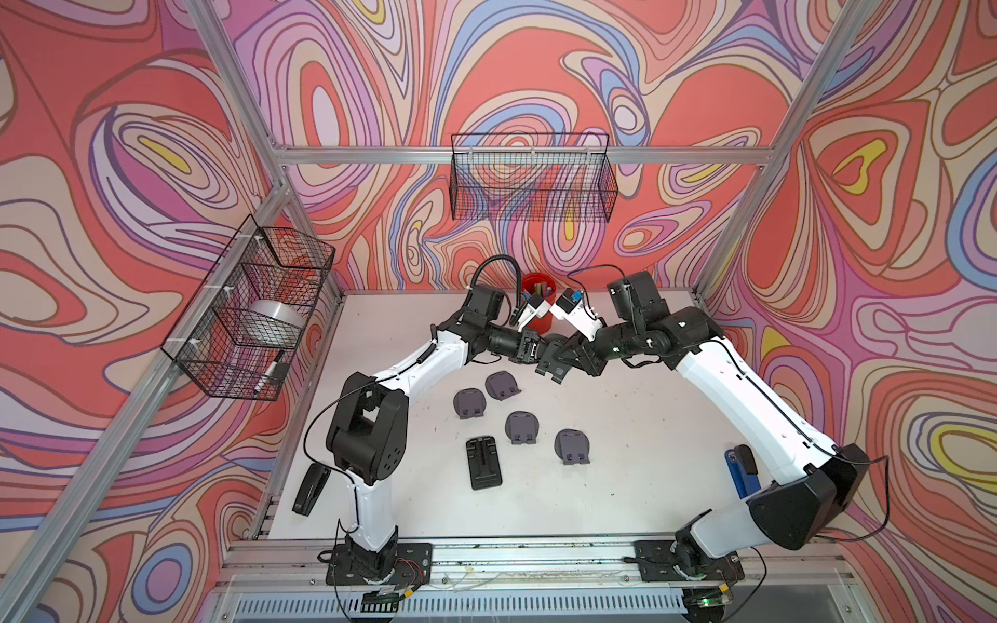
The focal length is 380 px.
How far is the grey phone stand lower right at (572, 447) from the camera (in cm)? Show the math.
Actual size ≈ 8.9 cm
Endpoints: (553, 447), (591, 447)
Apparent size = 591 − 553 = 38 px
Depth = focal length × actual size ÷ apparent size = 380 × 8.9 ÷ 38 = 89.0 cm
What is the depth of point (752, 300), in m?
1.014
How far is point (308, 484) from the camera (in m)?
0.816
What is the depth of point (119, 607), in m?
0.549
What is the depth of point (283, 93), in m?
0.814
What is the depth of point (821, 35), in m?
0.748
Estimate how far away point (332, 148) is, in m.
0.899
